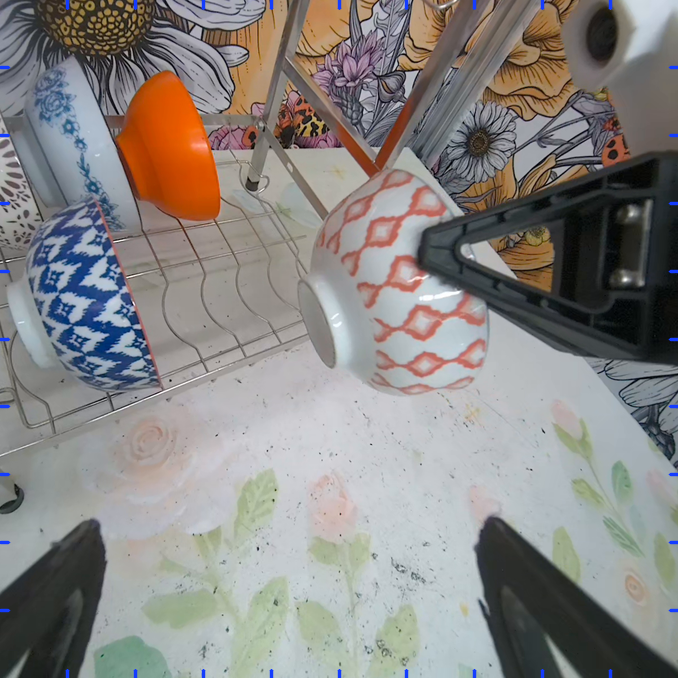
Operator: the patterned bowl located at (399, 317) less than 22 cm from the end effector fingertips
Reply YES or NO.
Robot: YES
